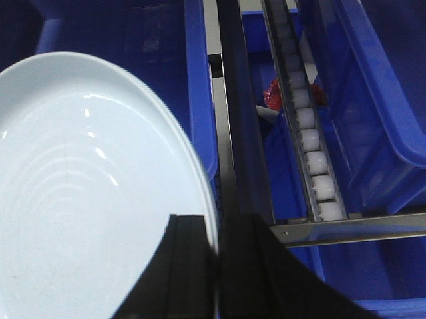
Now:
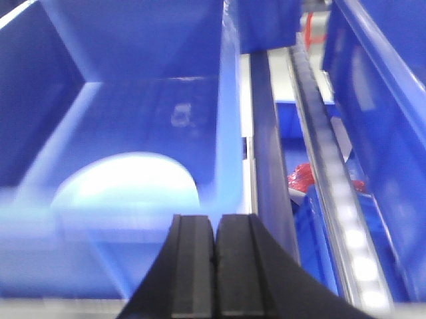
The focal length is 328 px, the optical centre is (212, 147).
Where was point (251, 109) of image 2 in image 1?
[221, 40]
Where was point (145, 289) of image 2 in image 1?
on the gripper
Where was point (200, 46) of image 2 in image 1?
out of view
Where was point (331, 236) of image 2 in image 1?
[296, 159]
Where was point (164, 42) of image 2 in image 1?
out of view
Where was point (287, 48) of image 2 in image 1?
out of view
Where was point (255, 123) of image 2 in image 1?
[226, 56]
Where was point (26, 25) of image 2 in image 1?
out of view
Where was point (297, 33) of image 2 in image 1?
out of view
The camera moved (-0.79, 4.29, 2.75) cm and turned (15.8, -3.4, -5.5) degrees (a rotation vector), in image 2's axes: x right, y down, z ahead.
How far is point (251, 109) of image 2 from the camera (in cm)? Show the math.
Same point in image 1: (221, 40)
Lens distortion: small
Corrected for the turn = (221, 40) rotated by (-15.8, 3.4, 5.5) degrees = (245, 136)
Disparity in y = 136 - 109 = 27 px
Pixels from centre = 136 - 147 = -11 px
Depth = (focal length * move down - pixels from centre * move ahead) / disparity = (328 * 4.29 - (-11) * 2.75) / 27 = (1407.12 - (-30.25)) / 27 = 1437.37 / 27 = 53.2 cm
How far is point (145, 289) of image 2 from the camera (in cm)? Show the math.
Same point in image 1: it moves with the camera, so can't triangulate
Depth by eye ~ 7.5 cm
